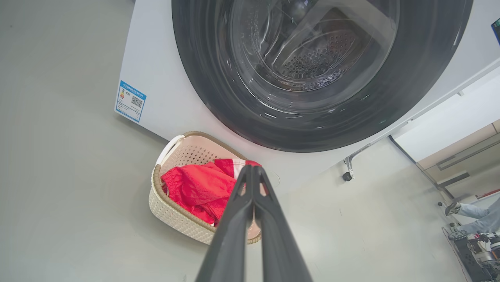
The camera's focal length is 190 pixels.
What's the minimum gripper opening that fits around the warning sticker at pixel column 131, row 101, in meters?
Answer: About 0.068 m across.
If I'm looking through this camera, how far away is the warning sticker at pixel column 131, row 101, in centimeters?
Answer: Looks like 47.6 cm.
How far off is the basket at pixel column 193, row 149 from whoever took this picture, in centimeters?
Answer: Somewhere near 50.1 cm.
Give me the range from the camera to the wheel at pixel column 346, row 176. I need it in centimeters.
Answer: 116.3 cm.
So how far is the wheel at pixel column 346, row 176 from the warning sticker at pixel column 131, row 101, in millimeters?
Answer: Just about 1165 mm.
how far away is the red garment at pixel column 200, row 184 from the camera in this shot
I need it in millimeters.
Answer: It's roughly 406 mm from the lens.
